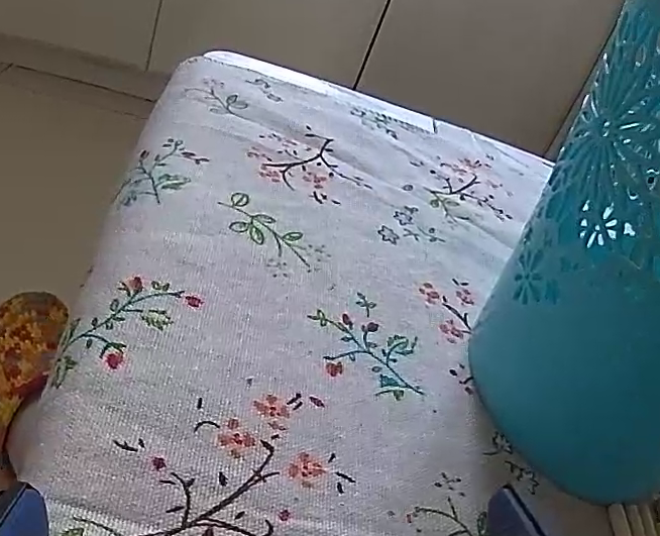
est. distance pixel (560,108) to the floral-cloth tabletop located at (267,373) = 40.1 in
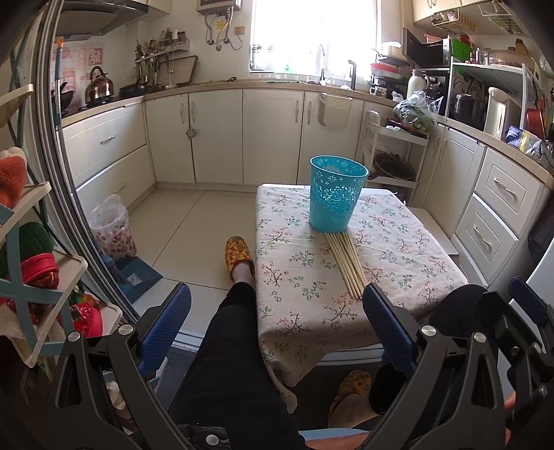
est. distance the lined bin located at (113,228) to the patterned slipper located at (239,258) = 24.5 in
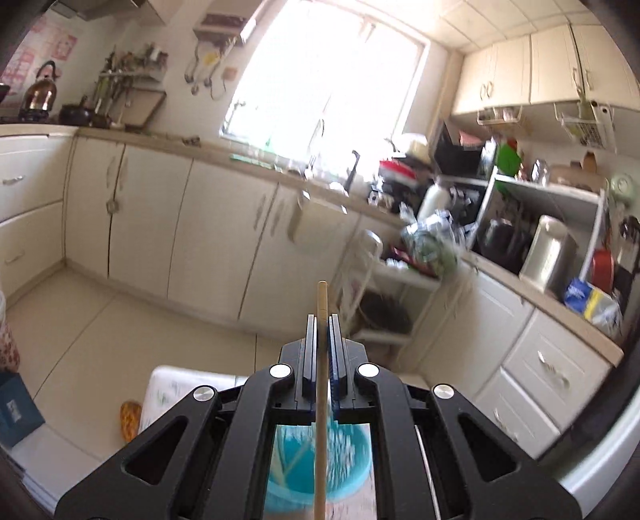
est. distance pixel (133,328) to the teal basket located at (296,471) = 39.5 in
